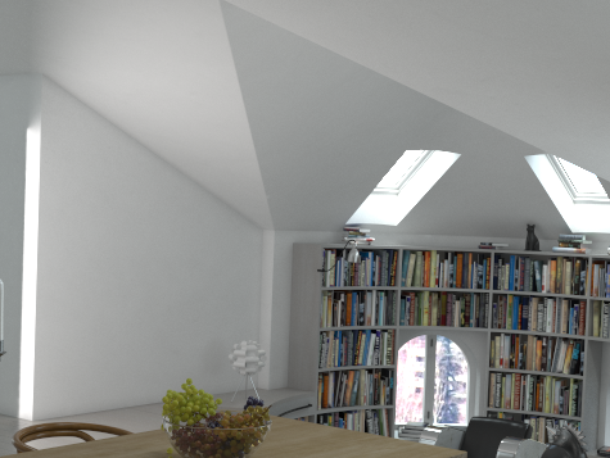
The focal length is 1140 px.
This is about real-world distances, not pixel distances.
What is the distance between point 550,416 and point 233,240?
11.5 ft

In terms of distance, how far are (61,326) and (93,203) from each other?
997mm

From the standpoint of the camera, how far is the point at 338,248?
36.2 feet

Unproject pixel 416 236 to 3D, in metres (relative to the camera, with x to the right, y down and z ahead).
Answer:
(1.11, 0.08, 11.40)

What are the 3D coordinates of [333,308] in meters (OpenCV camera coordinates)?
(0.26, 0.75, 10.69)

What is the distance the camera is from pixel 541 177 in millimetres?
10481

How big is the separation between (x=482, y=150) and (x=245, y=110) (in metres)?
2.95

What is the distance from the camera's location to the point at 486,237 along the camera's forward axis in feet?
37.5

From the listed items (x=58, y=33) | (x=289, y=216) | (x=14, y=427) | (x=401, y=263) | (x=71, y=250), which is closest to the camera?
(x=58, y=33)

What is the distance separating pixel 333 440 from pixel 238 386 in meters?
6.17

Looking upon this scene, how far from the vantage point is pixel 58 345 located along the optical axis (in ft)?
28.5

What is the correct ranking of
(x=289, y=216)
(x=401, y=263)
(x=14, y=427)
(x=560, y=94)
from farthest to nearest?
1. (x=401, y=263)
2. (x=289, y=216)
3. (x=14, y=427)
4. (x=560, y=94)

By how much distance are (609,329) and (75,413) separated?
5.00 m

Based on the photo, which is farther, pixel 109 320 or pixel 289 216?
pixel 289 216

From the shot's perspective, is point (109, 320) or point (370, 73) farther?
point (109, 320)

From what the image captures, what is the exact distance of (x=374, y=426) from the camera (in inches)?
432

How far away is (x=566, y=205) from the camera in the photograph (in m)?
10.9

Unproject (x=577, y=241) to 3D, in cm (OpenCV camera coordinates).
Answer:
(257, 12, 1082)

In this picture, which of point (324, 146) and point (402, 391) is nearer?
point (324, 146)

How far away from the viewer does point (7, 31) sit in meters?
7.93

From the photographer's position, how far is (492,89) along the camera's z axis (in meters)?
6.67

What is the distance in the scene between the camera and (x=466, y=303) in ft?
36.7

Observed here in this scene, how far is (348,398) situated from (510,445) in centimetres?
242
